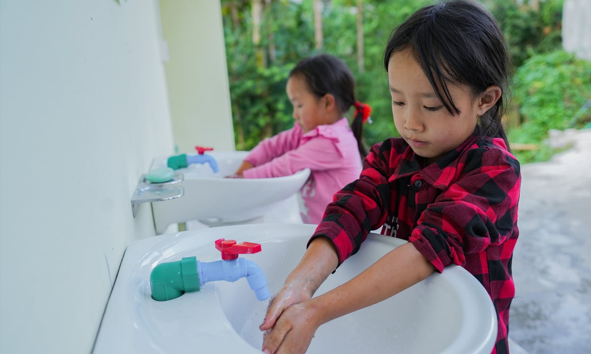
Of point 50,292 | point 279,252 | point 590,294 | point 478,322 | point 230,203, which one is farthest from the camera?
point 590,294

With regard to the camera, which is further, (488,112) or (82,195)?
(488,112)

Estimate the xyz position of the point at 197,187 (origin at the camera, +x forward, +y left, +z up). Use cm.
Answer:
(97, 22, -2)

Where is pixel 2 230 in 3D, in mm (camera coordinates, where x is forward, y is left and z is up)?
(312, 209, -38)

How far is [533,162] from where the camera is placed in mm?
4660

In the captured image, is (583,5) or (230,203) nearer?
(230,203)

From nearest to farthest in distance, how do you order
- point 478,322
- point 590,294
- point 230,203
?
point 478,322
point 230,203
point 590,294

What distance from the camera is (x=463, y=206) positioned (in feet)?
2.05

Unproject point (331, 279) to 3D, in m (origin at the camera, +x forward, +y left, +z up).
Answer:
(0.77, -0.06, -0.18)

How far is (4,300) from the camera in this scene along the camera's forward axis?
308 mm

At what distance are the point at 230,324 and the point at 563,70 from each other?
586 cm

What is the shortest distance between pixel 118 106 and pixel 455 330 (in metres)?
0.65

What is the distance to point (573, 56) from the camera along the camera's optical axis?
205 inches

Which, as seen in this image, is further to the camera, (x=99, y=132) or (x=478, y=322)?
(x=99, y=132)

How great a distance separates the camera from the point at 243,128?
469cm

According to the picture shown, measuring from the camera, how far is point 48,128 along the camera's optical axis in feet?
1.35

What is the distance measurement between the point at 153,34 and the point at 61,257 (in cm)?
145

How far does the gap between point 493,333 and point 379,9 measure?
5588mm

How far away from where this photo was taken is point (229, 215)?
1075 mm

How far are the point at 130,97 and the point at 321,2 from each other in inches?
195

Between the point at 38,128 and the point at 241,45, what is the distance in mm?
4184

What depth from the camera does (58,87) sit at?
457 millimetres

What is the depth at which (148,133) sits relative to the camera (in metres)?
1.16
